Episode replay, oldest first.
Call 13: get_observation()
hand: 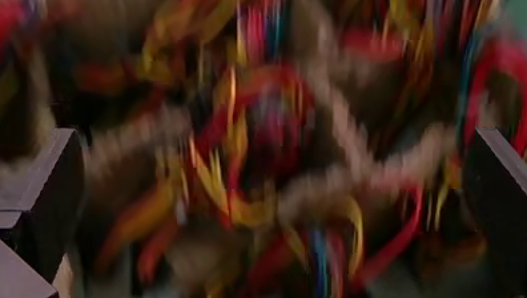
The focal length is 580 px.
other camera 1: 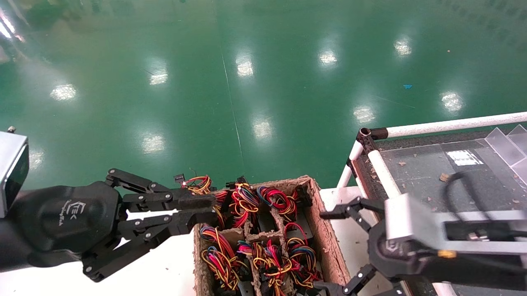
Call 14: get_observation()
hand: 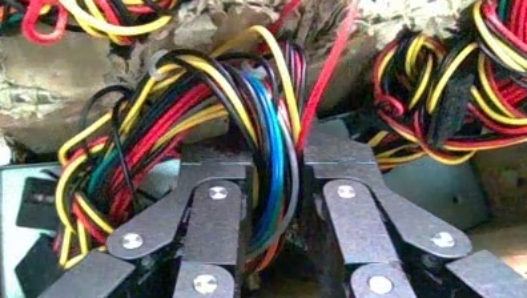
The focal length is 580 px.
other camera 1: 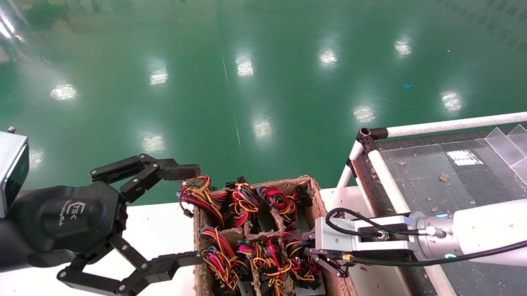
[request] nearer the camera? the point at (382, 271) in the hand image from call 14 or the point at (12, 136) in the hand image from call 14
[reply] The point at (382, 271) in the hand image from call 14.
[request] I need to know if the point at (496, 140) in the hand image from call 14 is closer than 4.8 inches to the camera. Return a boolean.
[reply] False
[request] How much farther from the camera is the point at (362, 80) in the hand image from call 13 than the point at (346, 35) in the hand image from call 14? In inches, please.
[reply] 6.5 inches.
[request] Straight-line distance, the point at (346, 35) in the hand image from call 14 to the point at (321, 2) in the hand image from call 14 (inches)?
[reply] 0.4 inches.
